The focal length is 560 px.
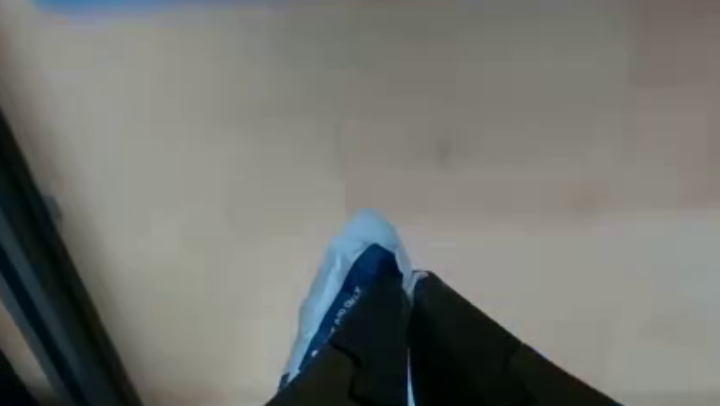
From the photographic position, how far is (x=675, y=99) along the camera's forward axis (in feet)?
0.573

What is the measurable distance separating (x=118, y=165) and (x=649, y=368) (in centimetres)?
23.0

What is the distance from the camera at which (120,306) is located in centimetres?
24.0

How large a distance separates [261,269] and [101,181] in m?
0.069

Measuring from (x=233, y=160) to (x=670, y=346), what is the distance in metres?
0.191

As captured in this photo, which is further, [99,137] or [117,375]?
[117,375]

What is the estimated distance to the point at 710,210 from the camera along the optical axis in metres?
0.196

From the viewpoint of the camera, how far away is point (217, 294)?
0.233 meters

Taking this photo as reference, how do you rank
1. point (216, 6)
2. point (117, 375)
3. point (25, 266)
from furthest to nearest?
point (117, 375) > point (25, 266) > point (216, 6)

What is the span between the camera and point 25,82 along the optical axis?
0.605 feet

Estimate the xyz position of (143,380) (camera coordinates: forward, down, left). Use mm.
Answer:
(266, 85, 103)

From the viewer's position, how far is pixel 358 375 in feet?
0.216

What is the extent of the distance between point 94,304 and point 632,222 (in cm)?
21.8

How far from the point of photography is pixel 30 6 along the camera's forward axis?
0.170m

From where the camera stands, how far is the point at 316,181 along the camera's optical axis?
0.656ft

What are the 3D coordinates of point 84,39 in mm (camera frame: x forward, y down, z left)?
(175, -52, 88)

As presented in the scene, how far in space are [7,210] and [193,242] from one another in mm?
65

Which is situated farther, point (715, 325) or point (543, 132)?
point (715, 325)

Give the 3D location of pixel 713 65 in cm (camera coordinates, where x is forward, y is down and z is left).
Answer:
(16.8, -4.1, -10.6)

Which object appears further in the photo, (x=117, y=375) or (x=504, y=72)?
(x=117, y=375)

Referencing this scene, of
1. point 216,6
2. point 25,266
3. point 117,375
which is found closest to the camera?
point 216,6

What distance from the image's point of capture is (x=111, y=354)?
0.253 m

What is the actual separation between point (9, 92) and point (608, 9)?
19.3cm
